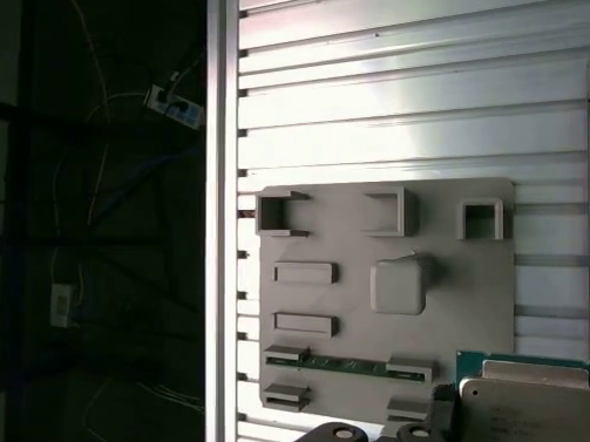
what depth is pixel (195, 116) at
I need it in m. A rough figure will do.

~1.45 metres.

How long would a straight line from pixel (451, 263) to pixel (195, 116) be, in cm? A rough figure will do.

~123 centimetres.

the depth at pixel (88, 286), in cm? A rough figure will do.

~157 centimetres.

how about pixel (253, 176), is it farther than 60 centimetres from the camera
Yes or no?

No.

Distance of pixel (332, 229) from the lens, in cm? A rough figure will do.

~39 centimetres.

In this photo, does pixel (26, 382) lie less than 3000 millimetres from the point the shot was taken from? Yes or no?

Yes.

